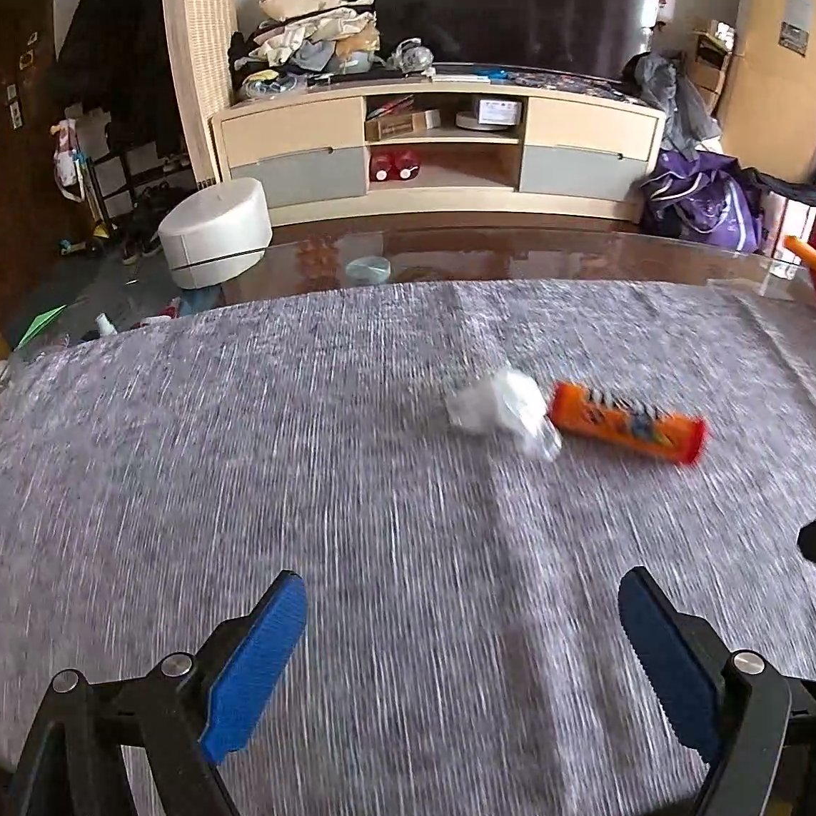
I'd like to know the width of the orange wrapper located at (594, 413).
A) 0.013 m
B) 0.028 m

B

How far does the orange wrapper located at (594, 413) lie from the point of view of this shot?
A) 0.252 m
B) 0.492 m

A

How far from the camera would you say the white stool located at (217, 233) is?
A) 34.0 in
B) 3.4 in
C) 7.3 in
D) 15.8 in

A

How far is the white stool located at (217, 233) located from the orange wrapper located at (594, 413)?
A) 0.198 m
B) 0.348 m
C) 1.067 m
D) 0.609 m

C

